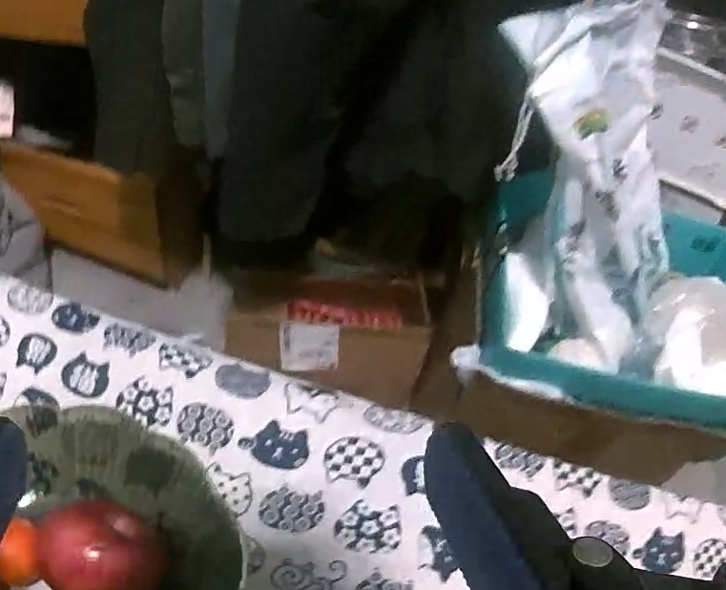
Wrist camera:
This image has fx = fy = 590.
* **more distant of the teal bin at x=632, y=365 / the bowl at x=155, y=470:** the teal bin
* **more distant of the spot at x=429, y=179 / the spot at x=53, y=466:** the spot at x=429, y=179
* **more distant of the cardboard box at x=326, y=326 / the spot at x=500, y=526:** the cardboard box at x=326, y=326
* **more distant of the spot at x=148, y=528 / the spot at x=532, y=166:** the spot at x=532, y=166
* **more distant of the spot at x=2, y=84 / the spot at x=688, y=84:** the spot at x=2, y=84
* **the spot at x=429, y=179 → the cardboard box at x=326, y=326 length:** 0.24m
